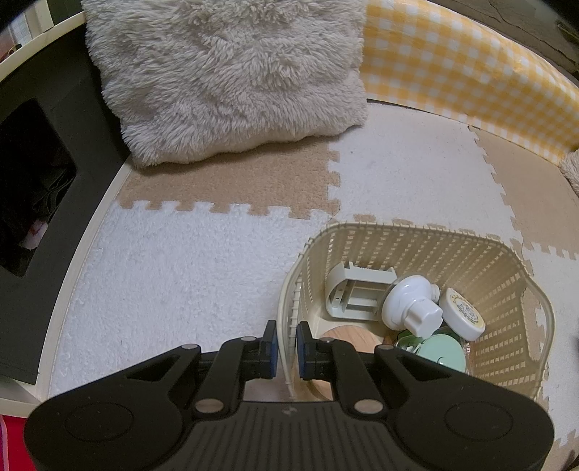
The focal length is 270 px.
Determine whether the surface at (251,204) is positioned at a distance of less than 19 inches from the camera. Yes
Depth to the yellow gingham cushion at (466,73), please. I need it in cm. 30.1 centimeters
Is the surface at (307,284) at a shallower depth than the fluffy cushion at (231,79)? Yes
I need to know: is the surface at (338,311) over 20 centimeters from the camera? Yes
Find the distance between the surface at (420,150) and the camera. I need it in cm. 36.2 centimeters
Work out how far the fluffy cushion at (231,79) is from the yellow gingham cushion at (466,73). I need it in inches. 15.7 inches
